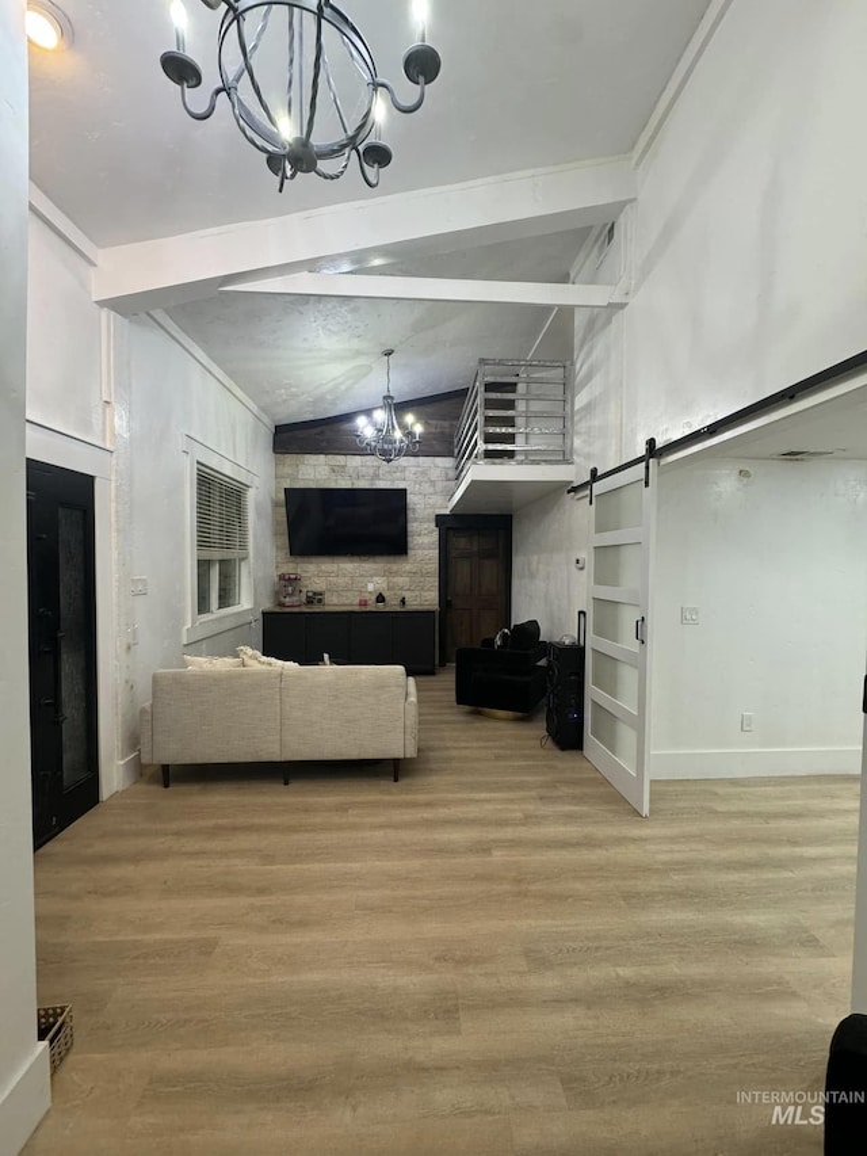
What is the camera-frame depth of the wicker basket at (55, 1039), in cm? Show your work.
Edges: (49, 1006), (52, 1074)
True size parallel to the image plane ~ 21.0 cm
Apparent size = sqrt((52 - 49)**2 + (1074 - 1006)**2) = 68 px
Focal length ~ 500 px
Depth = focal length * true size / apparent size = 500 * 21.0 / 68 = 154.4 cm
